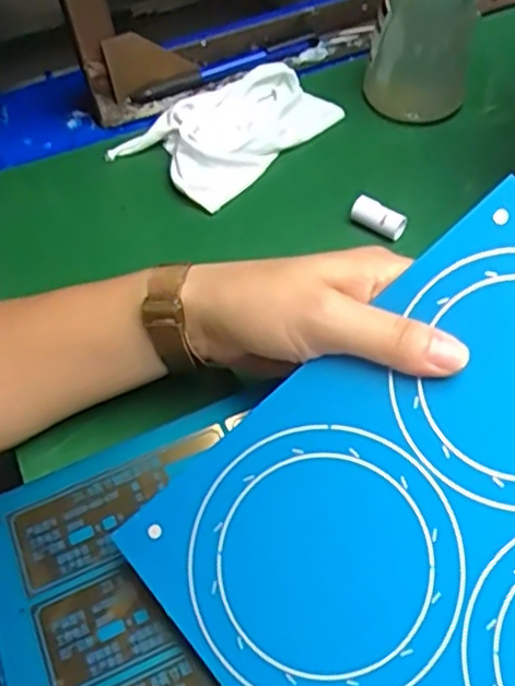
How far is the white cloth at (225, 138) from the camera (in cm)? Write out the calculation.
Endpoints: (106, 159), (344, 113)
Actual span ≈ 15.3 cm
Span in the image = sqrt((344 - 106)^2 + (159 - 113)^2) = 242 px
Focal length ≈ 720 px
Depth = focal length * actual span / span in the image = 720 * 15.3 / 242 = 45.5 cm
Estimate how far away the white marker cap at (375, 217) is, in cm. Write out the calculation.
Endpoints: (352, 205), (404, 231)
Actual span ≈ 3.2 cm
Span in the image = sqrt((404 - 352)^2 + (231 - 205)^2) = 58 px
Depth = focal length * actual span / span in the image = 720 * 3.2 / 58 = 39.7 cm
